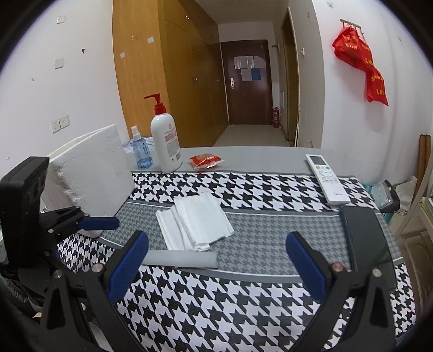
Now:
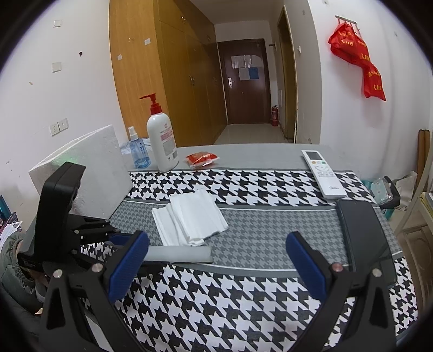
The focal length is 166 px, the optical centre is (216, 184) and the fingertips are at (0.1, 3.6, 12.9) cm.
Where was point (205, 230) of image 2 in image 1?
[211, 235]
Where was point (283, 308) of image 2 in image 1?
[288, 313]
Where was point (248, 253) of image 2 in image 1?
[254, 258]
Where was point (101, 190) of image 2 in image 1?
[103, 191]
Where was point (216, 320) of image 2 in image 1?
[223, 325]
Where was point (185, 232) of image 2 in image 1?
[190, 237]
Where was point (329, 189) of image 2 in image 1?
[333, 195]
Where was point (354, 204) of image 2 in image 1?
[357, 211]
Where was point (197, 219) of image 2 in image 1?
[202, 223]
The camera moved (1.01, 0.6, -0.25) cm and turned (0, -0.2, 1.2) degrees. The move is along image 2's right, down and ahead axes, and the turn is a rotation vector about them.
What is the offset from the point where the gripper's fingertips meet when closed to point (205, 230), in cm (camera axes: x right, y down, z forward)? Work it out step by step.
Match in image 1: (211, 235)
Lens distortion: small
With the camera's turn undone = (211, 235) rotated by (0, 0.2, -1.2) degrees = (213, 235)
Shift in x = 213 - 205 = 8 px, too small to triangulate
Depth ~ 22.4 cm
Right of the camera ~ -1.5 cm
Down from the camera ~ 6.4 cm
From the fingertips = (right, down, depth) - fingertips = (-1.5, 6.4, 22.4) - (0.1, 3.6, 12.9) = (-1.6, 2.8, 9.5) cm
Is that point where the fingertips would close? no
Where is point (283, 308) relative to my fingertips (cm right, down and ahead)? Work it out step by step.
Match in image 1: (288, 313)
Lens distortion: too large to triangulate
Depth ~ 12.3 cm
Right of the camera ~ 6.7 cm
Down from the camera ~ 12.6 cm
From the fingertips = (right, down, depth) - fingertips = (6.7, 12.6, 12.3) - (0.1, 3.6, 12.9) = (6.6, 9.0, -0.6) cm
Is that point where the fingertips would close? no
